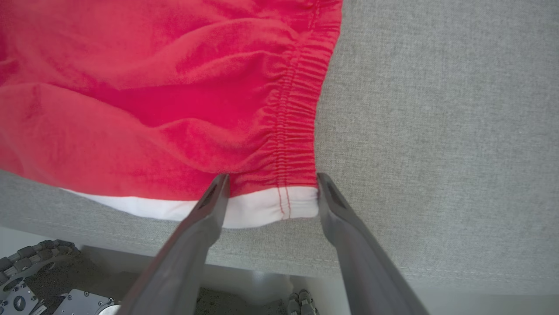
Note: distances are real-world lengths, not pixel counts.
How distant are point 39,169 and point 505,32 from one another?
0.957ft

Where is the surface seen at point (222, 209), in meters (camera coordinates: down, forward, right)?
(0.023, 0.091, -0.024)

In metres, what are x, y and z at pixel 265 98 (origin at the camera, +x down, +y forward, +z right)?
(-0.030, 0.111, -0.007)

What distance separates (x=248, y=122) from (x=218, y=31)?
0.157ft

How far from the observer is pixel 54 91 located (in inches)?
4.58

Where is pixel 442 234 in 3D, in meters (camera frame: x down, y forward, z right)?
(0.049, 0.132, 0.103)

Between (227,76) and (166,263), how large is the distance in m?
0.09

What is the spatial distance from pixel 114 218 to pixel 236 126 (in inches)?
4.52

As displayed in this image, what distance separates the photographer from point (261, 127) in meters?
0.11

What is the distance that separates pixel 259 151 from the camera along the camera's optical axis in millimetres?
112

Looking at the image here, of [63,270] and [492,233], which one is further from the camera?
[63,270]

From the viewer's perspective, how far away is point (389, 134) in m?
0.12

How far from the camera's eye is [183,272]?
0.06 meters

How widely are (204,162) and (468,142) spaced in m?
0.15

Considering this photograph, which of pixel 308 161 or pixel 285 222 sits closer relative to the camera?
pixel 308 161

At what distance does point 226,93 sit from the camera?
114mm

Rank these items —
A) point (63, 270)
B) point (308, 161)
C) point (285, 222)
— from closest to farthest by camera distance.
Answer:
1. point (308, 161)
2. point (285, 222)
3. point (63, 270)

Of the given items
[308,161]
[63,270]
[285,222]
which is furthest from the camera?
[63,270]

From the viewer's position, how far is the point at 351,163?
127 mm

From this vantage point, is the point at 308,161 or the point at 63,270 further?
the point at 63,270

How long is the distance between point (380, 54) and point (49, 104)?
7.57 inches

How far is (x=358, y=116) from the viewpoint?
0.12 meters

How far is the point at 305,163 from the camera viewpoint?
11.2 centimetres
